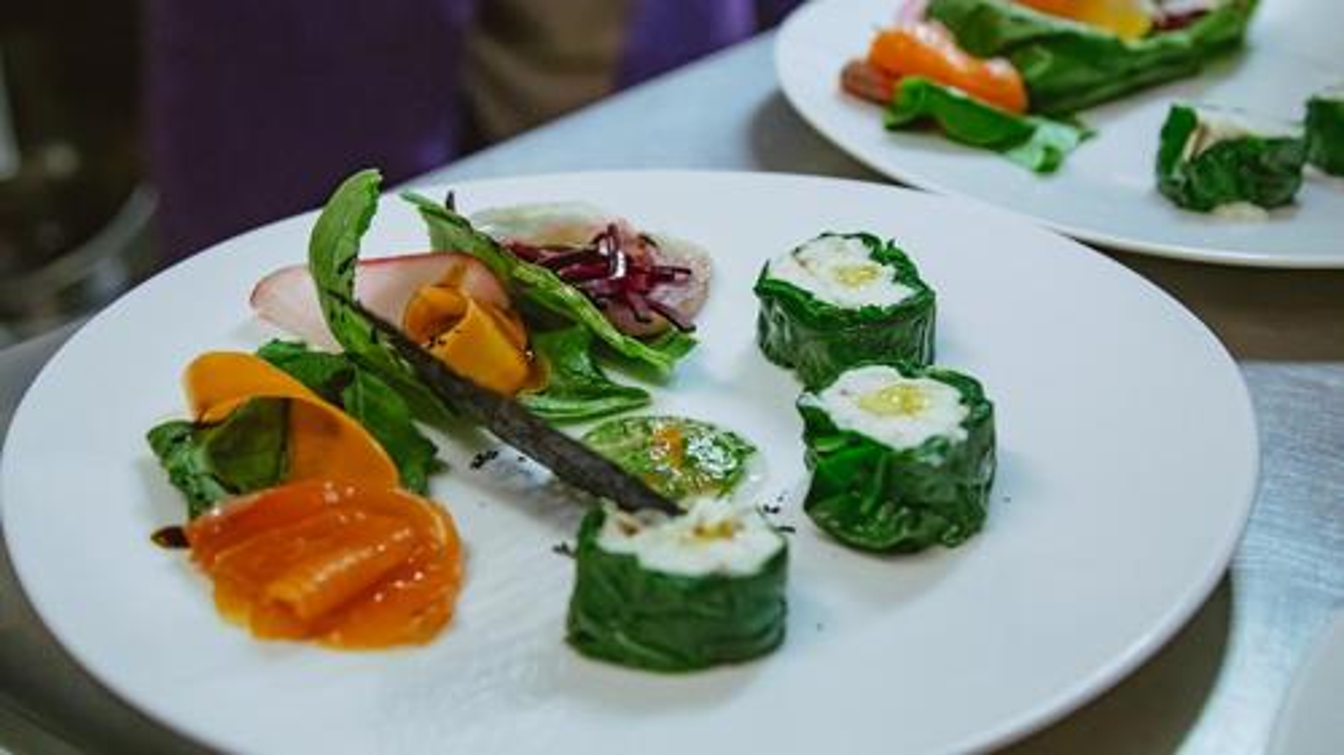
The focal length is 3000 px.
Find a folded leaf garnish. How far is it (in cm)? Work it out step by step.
Location: (541, 286)
Opposite edges: (401, 194), (673, 366)
Apparent size = sqrt((673 - 401)**2 + (366 - 194)**2) = 322 px
Physical size ~ 7.7 cm
Depth = focal length * physical size / apparent size = 3000 * 7.7 / 322 = 71.7 cm
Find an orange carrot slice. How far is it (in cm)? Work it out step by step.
Location: (331, 562)
Opposite edges: (192, 552), (460, 576)
Apparent size = sqrt((460 - 192)**2 + (576 - 552)**2) = 269 px
Physical size ~ 5.6 cm
Depth = focal length * physical size / apparent size = 3000 * 5.6 / 269 = 62.5 cm
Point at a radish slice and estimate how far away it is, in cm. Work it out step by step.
Location: (369, 291)
Opposite edges: (254, 307), (490, 272)
Apparent size = sqrt((490 - 254)**2 + (307 - 272)**2) = 239 px
Physical size ~ 5.8 cm
Depth = focal length * physical size / apparent size = 3000 * 5.8 / 239 = 72.8 cm
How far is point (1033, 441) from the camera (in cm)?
67.6
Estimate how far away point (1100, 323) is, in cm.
72.1
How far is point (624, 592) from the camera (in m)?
0.596
